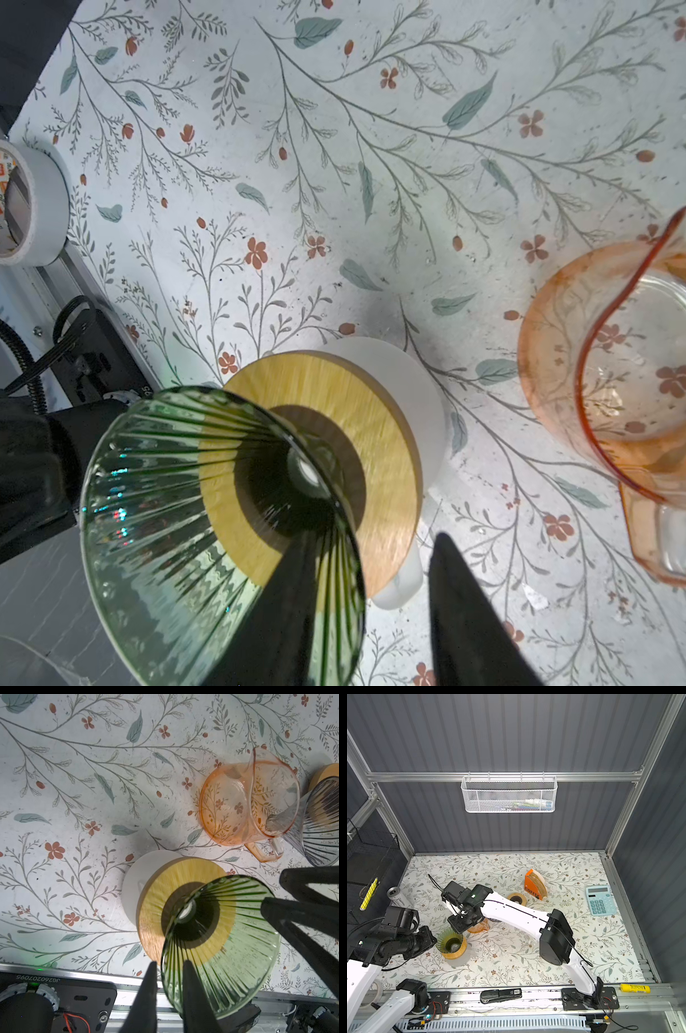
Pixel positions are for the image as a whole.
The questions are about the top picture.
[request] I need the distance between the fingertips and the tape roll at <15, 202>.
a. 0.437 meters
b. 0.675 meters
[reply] a.
